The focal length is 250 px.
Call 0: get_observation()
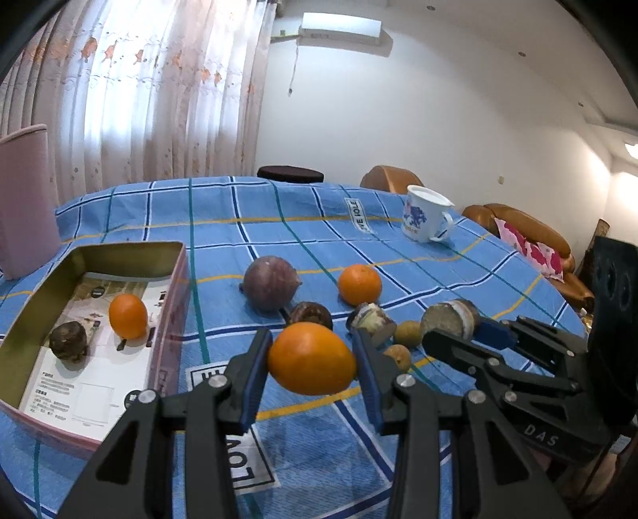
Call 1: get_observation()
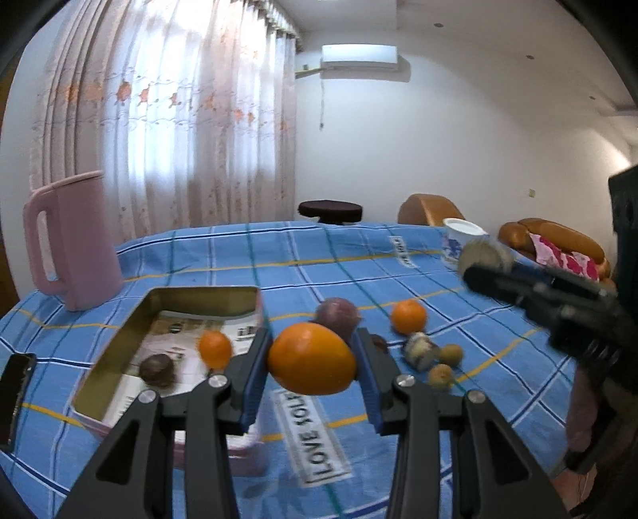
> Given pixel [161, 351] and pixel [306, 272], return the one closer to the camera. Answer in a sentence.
Of the two, pixel [161, 351] and pixel [306, 272], the one nearest the camera is pixel [161, 351].
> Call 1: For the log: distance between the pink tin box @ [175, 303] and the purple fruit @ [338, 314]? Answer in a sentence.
The pink tin box @ [175, 303] and the purple fruit @ [338, 314] are 0.205 m apart.
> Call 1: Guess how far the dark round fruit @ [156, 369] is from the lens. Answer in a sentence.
The camera sees the dark round fruit @ [156, 369] at a depth of 0.170 m.
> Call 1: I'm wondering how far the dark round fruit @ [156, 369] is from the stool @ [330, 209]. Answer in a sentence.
The distance separating the stool @ [330, 209] and the dark round fruit @ [156, 369] is roughly 2.058 m.
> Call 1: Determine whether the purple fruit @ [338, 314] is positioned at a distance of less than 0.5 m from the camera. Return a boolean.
True
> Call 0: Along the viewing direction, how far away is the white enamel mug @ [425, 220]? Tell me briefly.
The white enamel mug @ [425, 220] sits 0.436 m from the camera.
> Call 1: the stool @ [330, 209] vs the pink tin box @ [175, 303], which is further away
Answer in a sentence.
Checking the stool @ [330, 209] against the pink tin box @ [175, 303], the farther from the camera turns out to be the stool.
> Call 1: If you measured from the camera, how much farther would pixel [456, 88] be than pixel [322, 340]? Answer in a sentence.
Pixel [456, 88] is more remote from the camera than pixel [322, 340] by 1.614 m.
